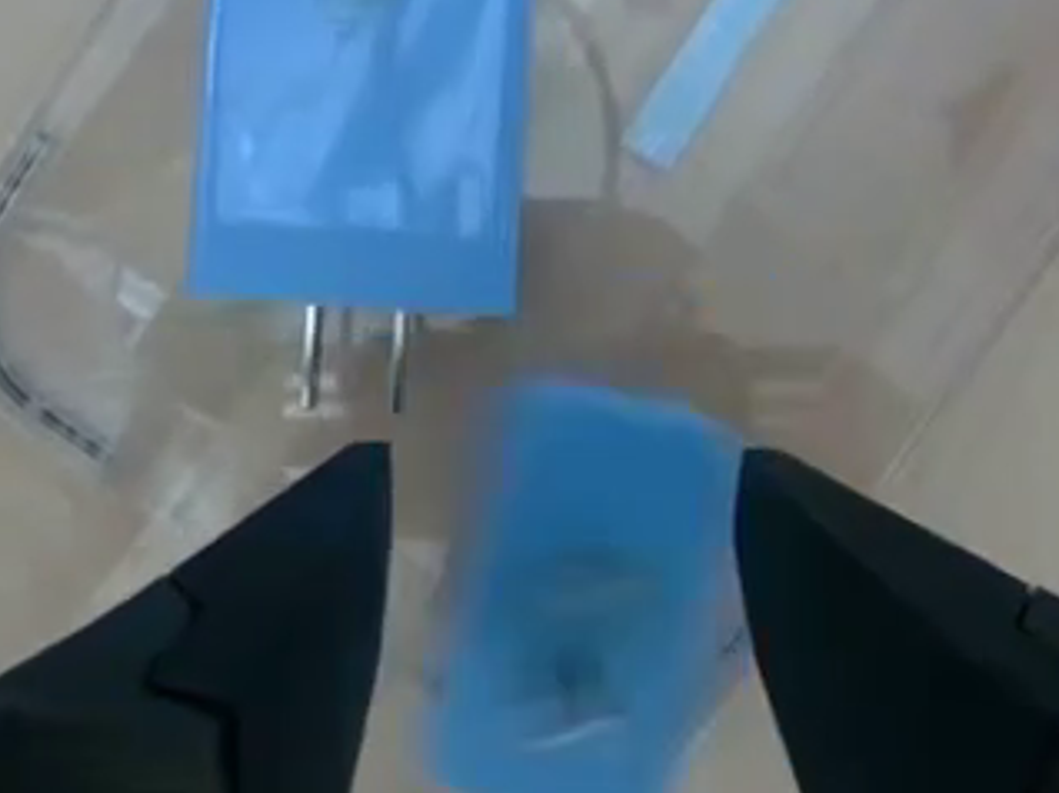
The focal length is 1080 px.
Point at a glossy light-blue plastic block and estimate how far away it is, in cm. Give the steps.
Location: (357, 211)
Edge pixels: (206, 95), (525, 115)
Size in the image = sqrt((525 - 206)^2 + (115 - 95)^2) = 320 px
Physical size ≈ 4.3 cm
Distance from the camera = focal length * physical size / size in the image = 1080 * 4.3 / 320 = 14.5 cm
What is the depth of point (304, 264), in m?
0.145
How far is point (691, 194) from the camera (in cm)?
17.2
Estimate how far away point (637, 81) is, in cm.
17.2
